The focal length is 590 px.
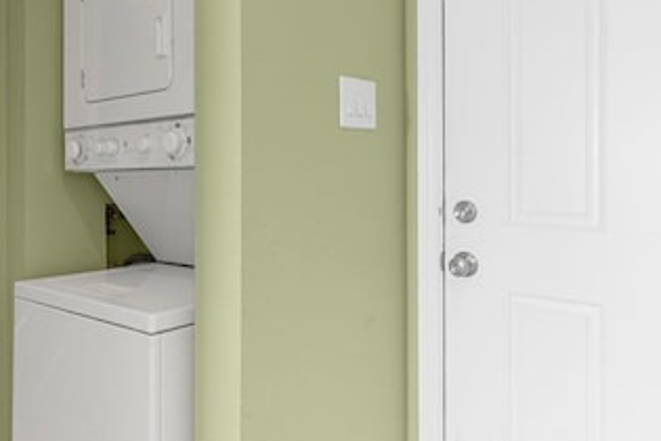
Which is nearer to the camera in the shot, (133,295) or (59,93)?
(133,295)

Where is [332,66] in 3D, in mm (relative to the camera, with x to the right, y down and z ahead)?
(0, -379, 1432)

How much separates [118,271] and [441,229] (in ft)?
3.38

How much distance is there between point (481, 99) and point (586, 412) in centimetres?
81

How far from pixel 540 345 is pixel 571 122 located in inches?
22.1

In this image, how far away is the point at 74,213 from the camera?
1962mm

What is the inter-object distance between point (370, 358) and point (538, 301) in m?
0.45

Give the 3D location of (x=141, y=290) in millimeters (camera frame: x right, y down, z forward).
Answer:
(-520, 189, 1592)

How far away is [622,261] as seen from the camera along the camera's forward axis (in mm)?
1509

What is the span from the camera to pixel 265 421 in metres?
1.31

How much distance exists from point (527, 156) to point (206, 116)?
0.84m

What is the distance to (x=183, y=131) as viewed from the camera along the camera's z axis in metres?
1.52

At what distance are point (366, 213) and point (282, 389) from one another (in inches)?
19.9

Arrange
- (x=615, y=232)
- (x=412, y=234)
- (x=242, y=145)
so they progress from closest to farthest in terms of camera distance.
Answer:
(x=242, y=145) → (x=615, y=232) → (x=412, y=234)

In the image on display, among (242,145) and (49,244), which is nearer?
(242,145)

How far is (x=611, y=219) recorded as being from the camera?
4.95 ft

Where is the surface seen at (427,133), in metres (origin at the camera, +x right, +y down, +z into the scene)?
(0.26, -0.25, 1.70)

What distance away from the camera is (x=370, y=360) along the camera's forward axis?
1.65m

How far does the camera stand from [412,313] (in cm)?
180

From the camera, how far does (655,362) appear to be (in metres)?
1.50

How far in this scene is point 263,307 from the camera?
4.21ft

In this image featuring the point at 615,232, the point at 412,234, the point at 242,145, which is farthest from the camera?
the point at 412,234

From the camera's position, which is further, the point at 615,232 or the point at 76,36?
the point at 76,36
